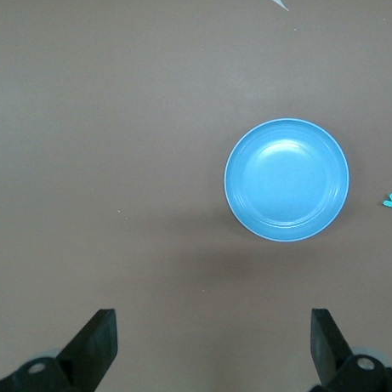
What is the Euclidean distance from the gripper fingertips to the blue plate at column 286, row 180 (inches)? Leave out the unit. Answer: 15.6
